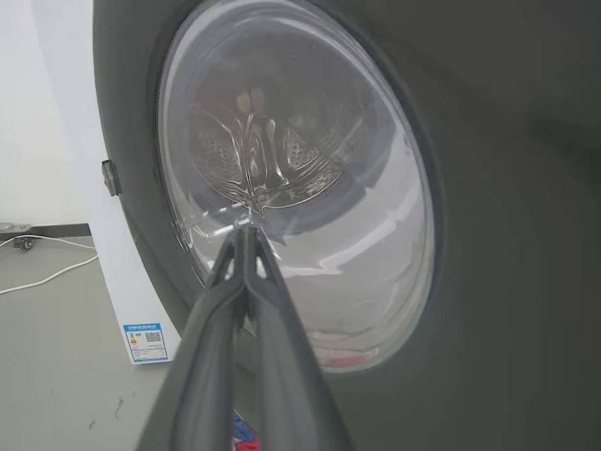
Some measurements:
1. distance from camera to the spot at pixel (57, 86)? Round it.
about 13 inches
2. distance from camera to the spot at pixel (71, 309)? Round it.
about 29 inches
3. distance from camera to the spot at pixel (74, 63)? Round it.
about 13 inches
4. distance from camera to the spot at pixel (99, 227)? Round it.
about 17 inches
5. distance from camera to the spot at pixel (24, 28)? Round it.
about 27 inches
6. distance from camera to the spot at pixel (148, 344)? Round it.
about 23 inches
